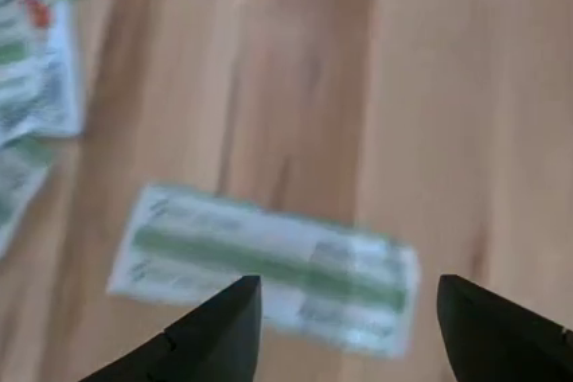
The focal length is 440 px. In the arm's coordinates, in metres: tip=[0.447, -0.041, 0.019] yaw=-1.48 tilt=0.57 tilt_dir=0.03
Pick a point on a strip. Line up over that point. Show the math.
Strip: at (266, 265)
Where the gripper would land: (346, 294)
Error right in the picture ~ -0.024 m
Error up in the picture ~ 0.008 m
Picture right, in the arm's axes = (cos(yaw), sin(yaw)) = (cos(-1.48), sin(-1.48)) = (0.091, -0.996)
Picture up, in the arm's axes = (-sin(yaw), cos(yaw)) = (0.996, 0.091)
Move = error right * picture right + error up * picture up = -0.024 * (0.091, -0.996) + 0.008 * (0.996, 0.091) = (0.006, 0.025) m
Goal = tip + move = (0.447, -0.041) + (0.006, 0.025) = (0.453, -0.016) m
Distance to move = sqrt(0.006**2 + 0.025**2) = 0.026 m
Lined up before the move (within 0.02 m)? 0.026 >= 0.02, so no
